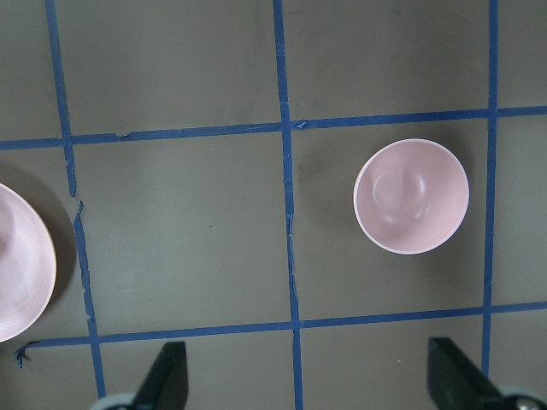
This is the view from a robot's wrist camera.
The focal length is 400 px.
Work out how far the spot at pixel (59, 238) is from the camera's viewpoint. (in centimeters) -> 45.4
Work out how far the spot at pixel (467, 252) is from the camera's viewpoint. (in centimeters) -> 47.4
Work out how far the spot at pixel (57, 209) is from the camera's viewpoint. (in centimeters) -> 44.9
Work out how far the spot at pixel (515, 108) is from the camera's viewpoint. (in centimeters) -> 44.8
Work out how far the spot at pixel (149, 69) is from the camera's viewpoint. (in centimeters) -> 42.8
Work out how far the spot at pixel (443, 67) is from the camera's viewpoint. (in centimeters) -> 43.8
